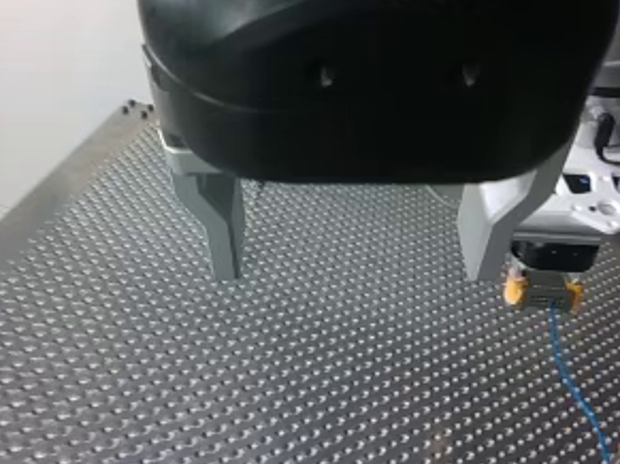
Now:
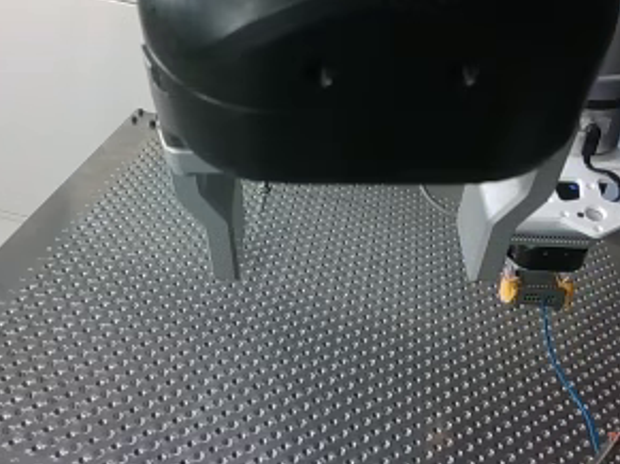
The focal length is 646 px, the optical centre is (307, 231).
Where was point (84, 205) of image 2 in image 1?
[69, 196]
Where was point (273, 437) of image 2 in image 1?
[263, 442]
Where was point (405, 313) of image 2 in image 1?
[403, 314]
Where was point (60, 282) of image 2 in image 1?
[42, 275]
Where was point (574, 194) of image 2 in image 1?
[585, 188]
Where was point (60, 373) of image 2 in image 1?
[39, 371]
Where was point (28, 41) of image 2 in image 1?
[22, 31]
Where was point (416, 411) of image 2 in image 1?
[414, 417]
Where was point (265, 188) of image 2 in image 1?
[259, 182]
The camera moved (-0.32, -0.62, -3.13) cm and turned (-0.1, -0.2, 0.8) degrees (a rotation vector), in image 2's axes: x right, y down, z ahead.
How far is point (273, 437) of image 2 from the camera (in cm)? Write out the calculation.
In image 1: (263, 442)
Lens distortion: small
With the camera's turn undone = (263, 442) rotated by (0.1, 0.2, -0.8) degrees = (268, 441)
Parallax in x = 268 - 273 = -5 px, too small to triangulate
Depth by eye ≈ 58.6 cm
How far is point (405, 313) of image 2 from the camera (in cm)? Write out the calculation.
In image 1: (403, 314)
Lens distortion: small
With the camera's turn undone = (403, 314) rotated by (0.1, 0.2, -0.8) degrees = (406, 312)
Parallax in x = 406 - 405 = 1 px, too small to triangulate
Depth by eye ≈ 76.4 cm
